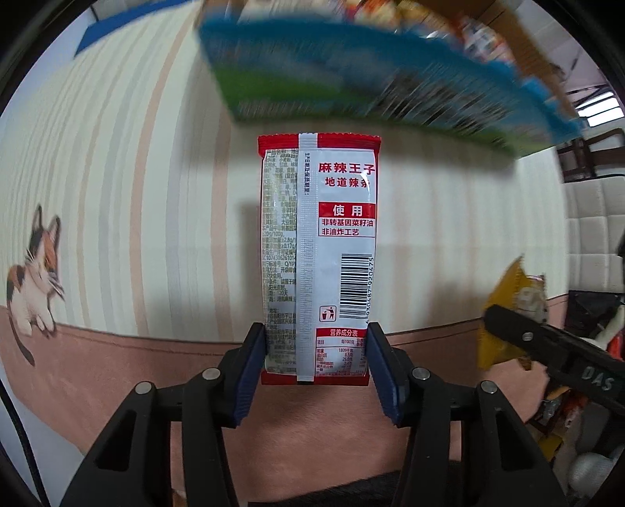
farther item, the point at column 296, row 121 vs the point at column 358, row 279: The point at column 296, row 121.
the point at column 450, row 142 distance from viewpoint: 176 millimeters.
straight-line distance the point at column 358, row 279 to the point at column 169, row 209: 150 millimeters.
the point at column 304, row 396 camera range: 176 millimeters.
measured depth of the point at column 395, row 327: 180 millimeters.
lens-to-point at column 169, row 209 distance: 160 millimeters.
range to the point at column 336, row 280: 108 millimeters.
